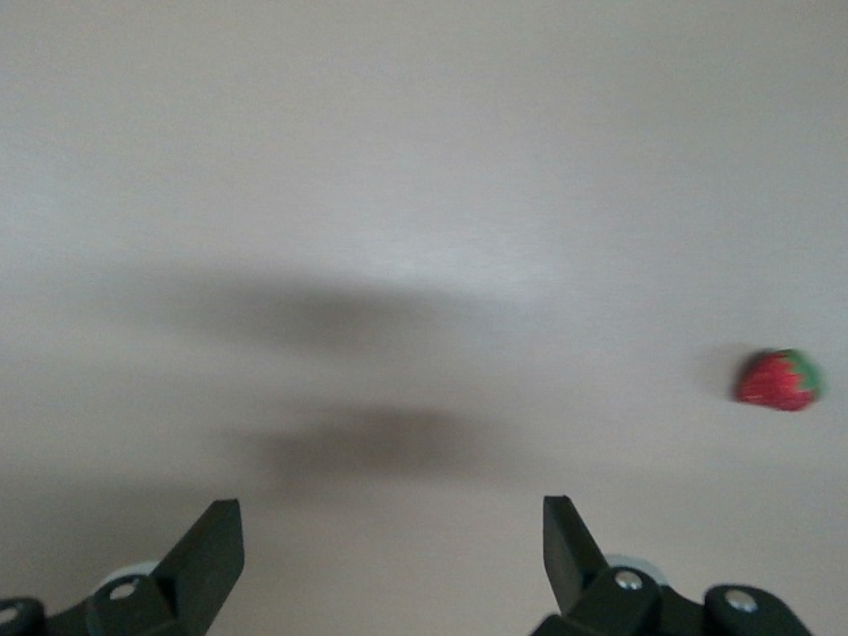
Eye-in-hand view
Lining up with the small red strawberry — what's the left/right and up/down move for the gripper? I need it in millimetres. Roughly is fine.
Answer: 191 millimetres right and 18 millimetres up
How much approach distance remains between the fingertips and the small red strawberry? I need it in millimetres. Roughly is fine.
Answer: approximately 93 millimetres
